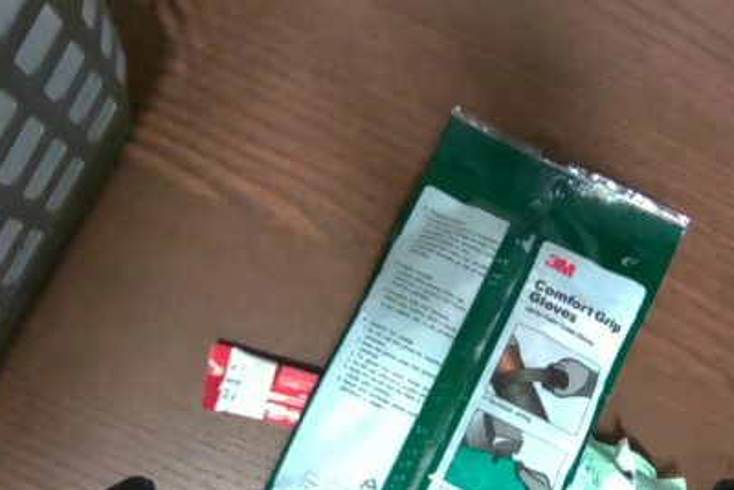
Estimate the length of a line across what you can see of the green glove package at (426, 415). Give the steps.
Real size: about 12.9 cm
Opposite edges: (330, 367), (566, 486)
Size in the image = sqrt((566 - 330)^2 + (486 - 367)^2) = 264 px
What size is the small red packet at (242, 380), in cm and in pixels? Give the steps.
Real size: about 5.3 cm
Opposite edges: (207, 373), (309, 395)
Size in the image = sqrt((309 - 207)^2 + (395 - 373)^2) = 104 px
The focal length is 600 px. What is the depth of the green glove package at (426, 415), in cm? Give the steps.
Depth = focal length * real size / size in the image = 600 * 12.9 / 264 = 29.3 cm
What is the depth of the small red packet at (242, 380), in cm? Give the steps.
Depth = focal length * real size / size in the image = 600 * 5.3 / 104 = 30.6 cm
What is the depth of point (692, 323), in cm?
34.2
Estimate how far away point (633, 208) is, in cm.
31.7
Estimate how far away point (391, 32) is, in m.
0.34
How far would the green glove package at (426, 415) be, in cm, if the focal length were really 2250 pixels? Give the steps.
Depth = focal length * real size / size in the image = 2250 * 12.9 / 264 = 109.9 cm
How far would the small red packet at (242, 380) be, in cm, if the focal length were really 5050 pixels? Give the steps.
Depth = focal length * real size / size in the image = 5050 * 5.3 / 104 = 257.4 cm
